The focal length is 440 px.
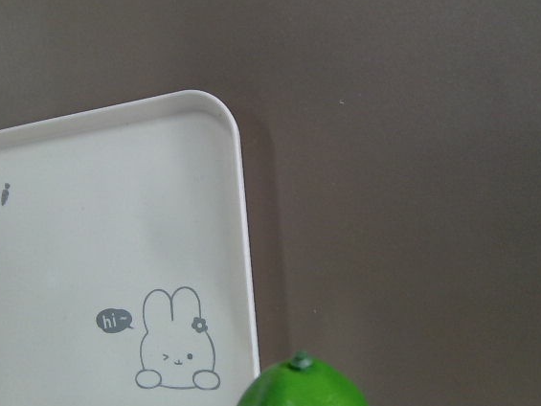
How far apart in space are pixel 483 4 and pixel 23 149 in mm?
317

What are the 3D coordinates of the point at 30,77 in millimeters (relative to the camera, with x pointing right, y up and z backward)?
(-182, 95, -331)

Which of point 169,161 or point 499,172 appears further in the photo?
point 169,161

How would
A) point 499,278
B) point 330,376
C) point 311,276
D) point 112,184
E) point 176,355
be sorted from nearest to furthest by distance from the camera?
1. point 330,376
2. point 499,278
3. point 311,276
4. point 176,355
5. point 112,184

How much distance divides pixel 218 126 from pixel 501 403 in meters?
0.22

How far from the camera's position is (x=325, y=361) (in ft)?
0.82

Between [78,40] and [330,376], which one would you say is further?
[78,40]

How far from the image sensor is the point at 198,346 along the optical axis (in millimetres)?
274

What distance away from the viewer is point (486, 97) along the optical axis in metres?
0.23

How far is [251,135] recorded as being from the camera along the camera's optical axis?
0.894ft

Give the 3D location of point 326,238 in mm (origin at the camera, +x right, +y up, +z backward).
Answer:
(32, -21, -255)

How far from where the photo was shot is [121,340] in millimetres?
291

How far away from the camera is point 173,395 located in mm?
277

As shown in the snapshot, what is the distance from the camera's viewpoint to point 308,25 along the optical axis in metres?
0.27

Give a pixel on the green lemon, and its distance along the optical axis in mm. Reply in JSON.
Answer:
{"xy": [304, 402], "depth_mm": 130}

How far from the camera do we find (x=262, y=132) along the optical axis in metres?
0.27

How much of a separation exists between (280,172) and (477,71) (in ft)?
0.39

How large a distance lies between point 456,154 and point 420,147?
0.060 ft
